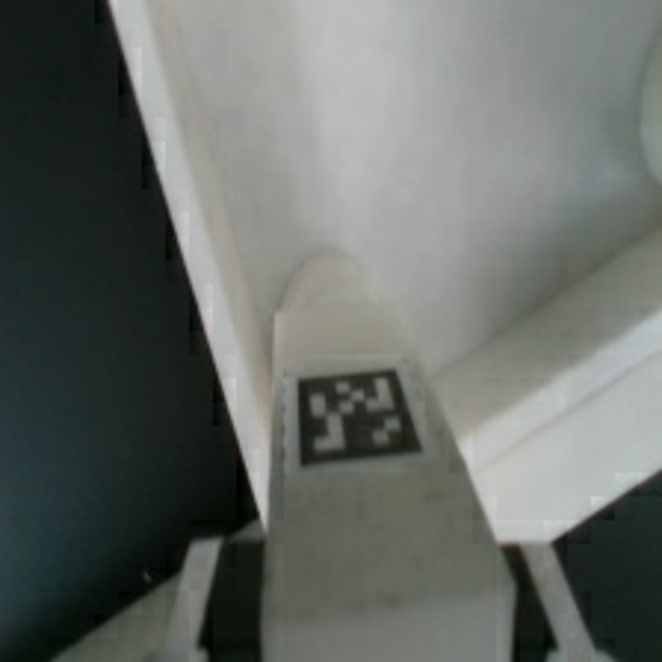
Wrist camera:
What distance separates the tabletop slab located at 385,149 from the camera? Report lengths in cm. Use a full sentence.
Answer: The tabletop slab located at 385,149 appears at a camera distance of 13.5 centimetres.
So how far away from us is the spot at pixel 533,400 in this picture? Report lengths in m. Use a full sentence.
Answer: The spot at pixel 533,400 has a depth from the camera of 0.126 metres.
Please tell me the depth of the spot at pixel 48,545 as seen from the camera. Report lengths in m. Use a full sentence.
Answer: In this image, the depth of the spot at pixel 48,545 is roughly 0.155 metres.
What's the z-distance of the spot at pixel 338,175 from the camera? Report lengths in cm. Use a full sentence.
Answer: The range from the camera to the spot at pixel 338,175 is 13.6 centimetres.
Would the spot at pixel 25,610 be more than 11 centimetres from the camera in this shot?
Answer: Yes
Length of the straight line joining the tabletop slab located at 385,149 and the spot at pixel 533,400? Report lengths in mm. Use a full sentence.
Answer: The real-world distance between the tabletop slab located at 385,149 and the spot at pixel 533,400 is approximately 56 millimetres.
